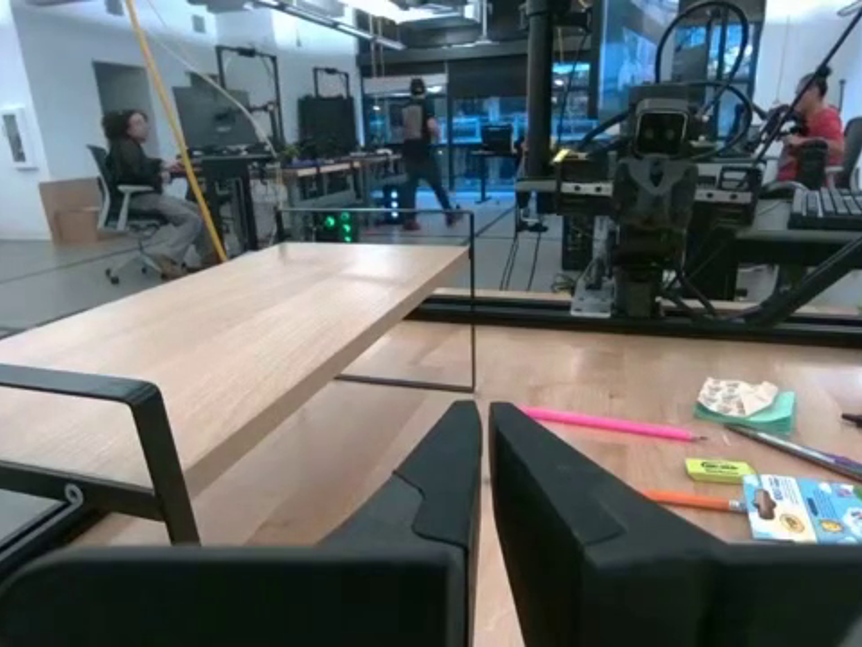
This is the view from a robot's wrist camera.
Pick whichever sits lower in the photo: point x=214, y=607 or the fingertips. point x=214, y=607
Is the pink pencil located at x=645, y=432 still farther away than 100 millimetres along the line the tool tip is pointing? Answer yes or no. yes
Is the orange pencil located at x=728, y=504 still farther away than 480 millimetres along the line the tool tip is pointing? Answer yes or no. no
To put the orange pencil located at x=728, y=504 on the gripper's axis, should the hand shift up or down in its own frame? down
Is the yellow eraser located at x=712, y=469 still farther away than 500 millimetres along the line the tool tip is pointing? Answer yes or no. no
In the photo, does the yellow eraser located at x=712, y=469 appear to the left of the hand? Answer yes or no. no
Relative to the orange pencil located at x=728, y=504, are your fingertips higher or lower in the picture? higher
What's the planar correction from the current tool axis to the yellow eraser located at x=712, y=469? right 195 millimetres, down 187 millimetres
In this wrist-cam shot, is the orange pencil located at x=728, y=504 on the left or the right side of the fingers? right
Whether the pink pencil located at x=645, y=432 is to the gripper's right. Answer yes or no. yes
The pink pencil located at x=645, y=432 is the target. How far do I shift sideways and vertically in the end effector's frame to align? right 169 millimetres, down 193 millimetres
